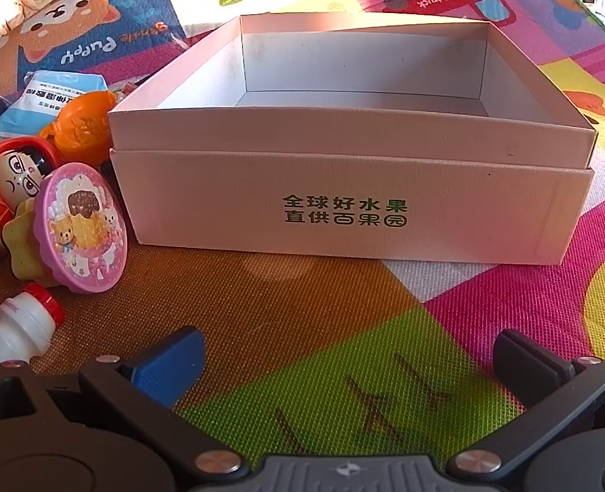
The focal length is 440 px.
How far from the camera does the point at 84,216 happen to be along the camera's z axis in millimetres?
163

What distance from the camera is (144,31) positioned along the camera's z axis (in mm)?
422

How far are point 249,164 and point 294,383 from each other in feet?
0.27

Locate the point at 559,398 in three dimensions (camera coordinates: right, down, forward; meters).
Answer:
(0.047, 0.029, 0.068)

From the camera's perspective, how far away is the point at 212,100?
0.26 m

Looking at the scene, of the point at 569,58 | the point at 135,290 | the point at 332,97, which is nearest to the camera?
the point at 135,290

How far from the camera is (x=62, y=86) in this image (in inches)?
10.94

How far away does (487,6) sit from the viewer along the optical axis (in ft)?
1.43

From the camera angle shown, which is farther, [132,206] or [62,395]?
[132,206]

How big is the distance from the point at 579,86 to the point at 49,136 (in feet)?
1.55

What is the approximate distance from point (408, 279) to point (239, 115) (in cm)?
9.4

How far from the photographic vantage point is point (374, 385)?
14.2cm

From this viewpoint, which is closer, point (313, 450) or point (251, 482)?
point (251, 482)

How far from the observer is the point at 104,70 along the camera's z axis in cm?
39.2

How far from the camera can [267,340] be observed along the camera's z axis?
15.9 centimetres

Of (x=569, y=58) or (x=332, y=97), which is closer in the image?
(x=332, y=97)

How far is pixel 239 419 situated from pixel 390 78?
0.893ft

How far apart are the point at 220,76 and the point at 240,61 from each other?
4.7 cm

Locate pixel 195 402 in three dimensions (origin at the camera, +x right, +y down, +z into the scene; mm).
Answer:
(-37, 53, 141)

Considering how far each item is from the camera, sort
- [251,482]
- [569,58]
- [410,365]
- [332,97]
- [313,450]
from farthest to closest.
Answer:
[569,58] > [332,97] > [410,365] > [313,450] > [251,482]

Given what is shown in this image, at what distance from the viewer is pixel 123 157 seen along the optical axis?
171 mm

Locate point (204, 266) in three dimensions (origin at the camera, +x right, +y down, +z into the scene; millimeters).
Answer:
(-43, 9, 190)

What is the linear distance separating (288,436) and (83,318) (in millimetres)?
102
